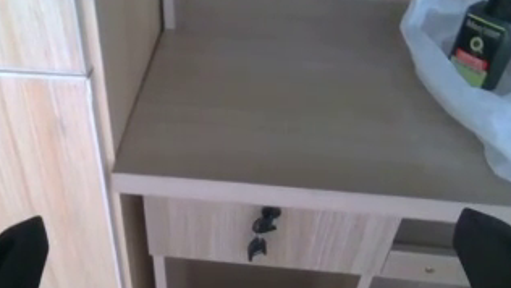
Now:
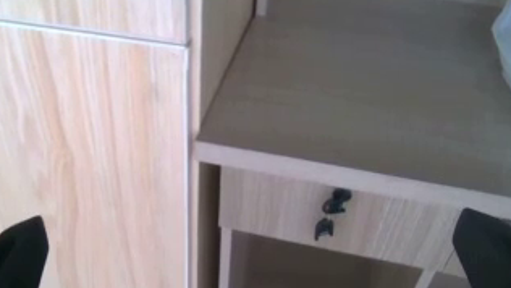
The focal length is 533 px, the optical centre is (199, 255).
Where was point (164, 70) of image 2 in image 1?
[67, 103]
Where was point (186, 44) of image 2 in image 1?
[87, 74]
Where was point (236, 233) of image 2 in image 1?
[169, 260]
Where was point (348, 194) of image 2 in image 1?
[277, 212]
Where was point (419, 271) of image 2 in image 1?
[357, 277]
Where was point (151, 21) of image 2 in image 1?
[45, 53]
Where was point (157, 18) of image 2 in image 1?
[51, 50]
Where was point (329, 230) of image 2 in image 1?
[262, 249]
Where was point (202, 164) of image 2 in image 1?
[123, 195]
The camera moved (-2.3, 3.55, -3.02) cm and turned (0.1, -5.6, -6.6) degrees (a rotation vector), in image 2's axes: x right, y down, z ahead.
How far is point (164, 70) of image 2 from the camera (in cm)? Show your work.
Same point in image 1: (67, 103)
Lens distortion: small
Corrected for the turn = (67, 103) rotated by (-0.1, 5.6, 6.6) degrees = (139, 96)
Parallax in y = 96 - 70 = 26 px
Pixels from centre = 96 - 255 = -159 px
Depth = (focal length * move down - pixels from centre * move ahead) / parallax = (533 * 3.55 - (-159) * (-3.02)) / 26 = (1892.15 - 480.18) / 26 = 1411.97 / 26 = 54.3 cm
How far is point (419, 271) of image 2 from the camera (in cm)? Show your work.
Same point in image 1: (357, 277)
Lens distortion: small
Corrected for the turn = (357, 277) rotated by (-0.1, 5.6, 6.6) degrees = (412, 300)
Parallax in y = 300 - 271 = 29 px
Pixels from centre = 300 - 255 = 45 px
Depth = (focal length * move down - pixels from centre * move ahead) / parallax = (533 * 3.55 - 45 * (-3.02)) / 29 = (1892.15 - (-135.9)) / 29 = 2028.05 / 29 = 69.9 cm
